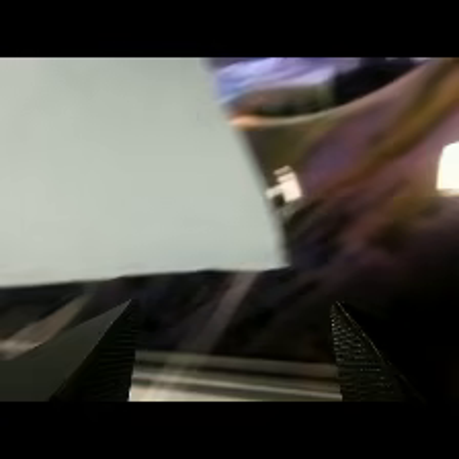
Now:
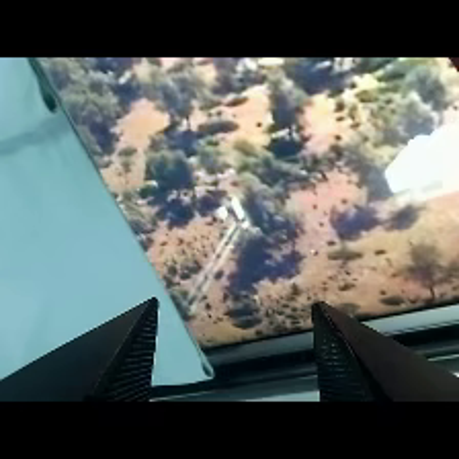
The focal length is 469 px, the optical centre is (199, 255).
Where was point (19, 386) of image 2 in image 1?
on the gripper
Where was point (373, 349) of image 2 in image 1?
on the gripper
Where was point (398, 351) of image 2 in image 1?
on the gripper
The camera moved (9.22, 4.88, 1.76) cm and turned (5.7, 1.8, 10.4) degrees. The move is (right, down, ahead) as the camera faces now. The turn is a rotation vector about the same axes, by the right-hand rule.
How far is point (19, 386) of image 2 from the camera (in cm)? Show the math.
Same point in image 1: it moves with the camera, so can't triangulate
Estimated depth ≈ 10.8 cm
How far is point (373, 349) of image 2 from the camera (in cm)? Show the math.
Same point in image 1: it moves with the camera, so can't triangulate
Estimated depth ≈ 13.3 cm
